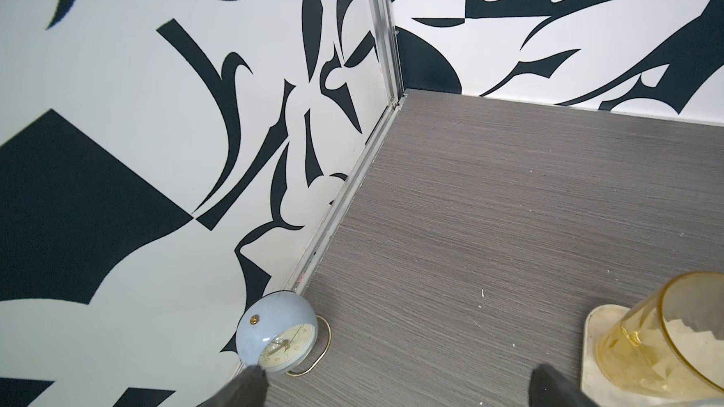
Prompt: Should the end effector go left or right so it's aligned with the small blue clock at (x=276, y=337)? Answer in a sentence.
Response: To bring the tool in line with the small blue clock at (x=276, y=337), nudge it left.

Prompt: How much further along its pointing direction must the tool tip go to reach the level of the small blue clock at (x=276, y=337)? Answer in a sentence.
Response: The gripper's remaining advance to be level with the small blue clock at (x=276, y=337) is 151 millimetres.

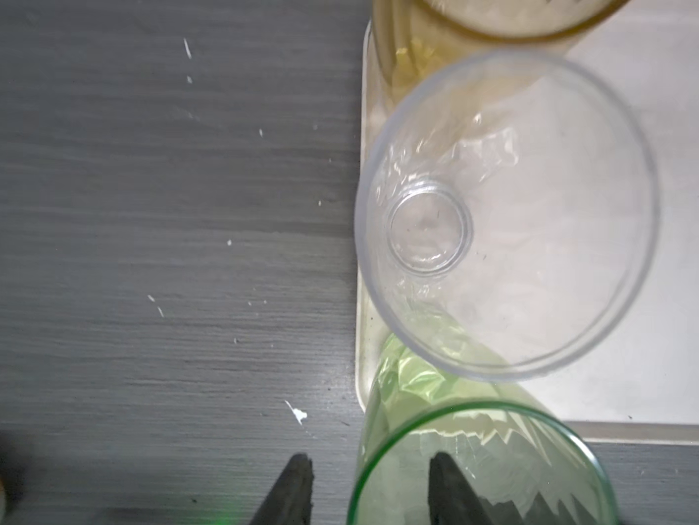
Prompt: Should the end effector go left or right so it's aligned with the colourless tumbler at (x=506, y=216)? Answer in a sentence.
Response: To bring the tool in line with the colourless tumbler at (x=506, y=216), nudge it right.

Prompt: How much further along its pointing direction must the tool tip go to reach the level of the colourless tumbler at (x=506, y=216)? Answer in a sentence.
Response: The gripper's remaining advance to be level with the colourless tumbler at (x=506, y=216) is 159 millimetres.

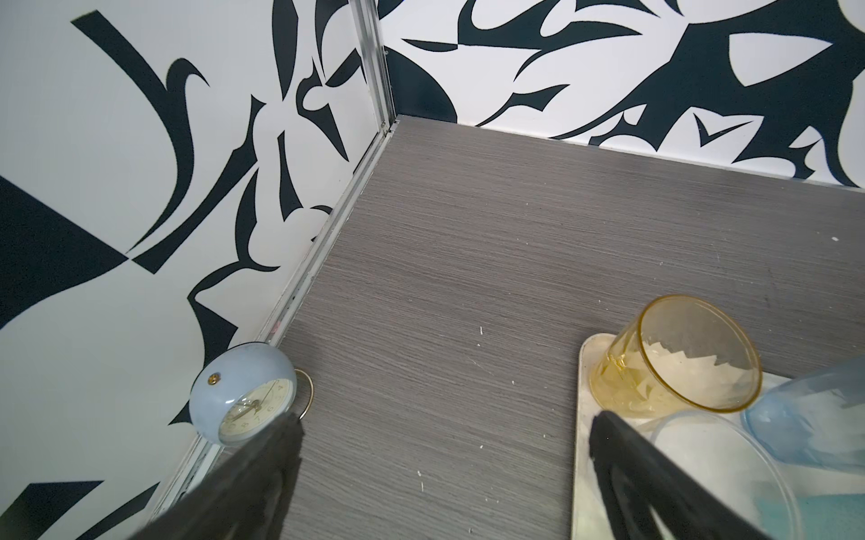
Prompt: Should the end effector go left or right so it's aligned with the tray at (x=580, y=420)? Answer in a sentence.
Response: To bring the tool in line with the tray at (x=580, y=420), nudge it right.

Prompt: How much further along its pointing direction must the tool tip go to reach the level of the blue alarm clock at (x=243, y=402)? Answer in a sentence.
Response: The gripper's remaining advance to be level with the blue alarm clock at (x=243, y=402) is 129 millimetres.

